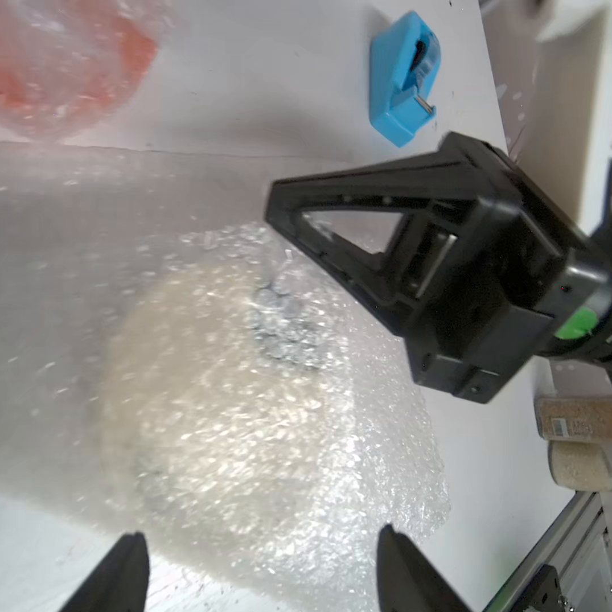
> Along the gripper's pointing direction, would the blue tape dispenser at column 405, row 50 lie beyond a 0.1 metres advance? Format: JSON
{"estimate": true}
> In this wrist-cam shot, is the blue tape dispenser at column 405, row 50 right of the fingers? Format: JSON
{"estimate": true}
